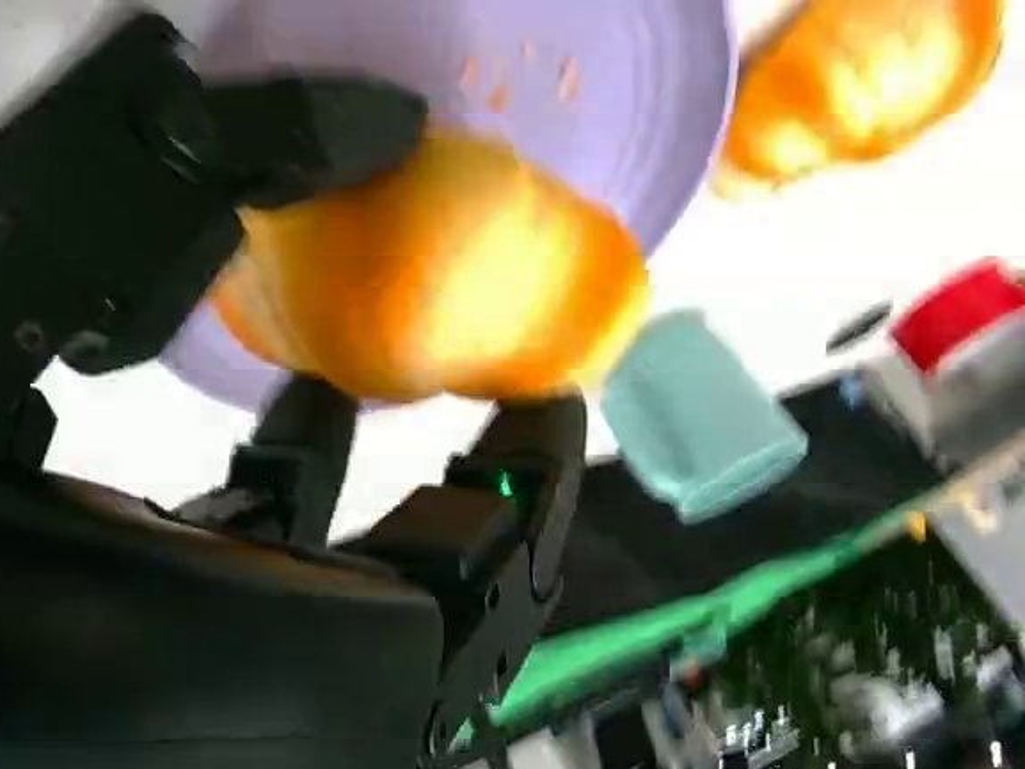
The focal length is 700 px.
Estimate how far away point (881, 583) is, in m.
3.51
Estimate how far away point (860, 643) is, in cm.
358.1
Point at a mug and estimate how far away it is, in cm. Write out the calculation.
Position in the image: (707, 443)
Edge pixels: (634, 472), (748, 373)
Size in pixels = √((748 - 634)² + (472 - 373)²) = 151 px
Actual size ≈ 8.0 cm
Depth = focal length × actual size / size in pixels = 700 × 8.0 / 151 = 37.1 cm
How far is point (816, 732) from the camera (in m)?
3.67
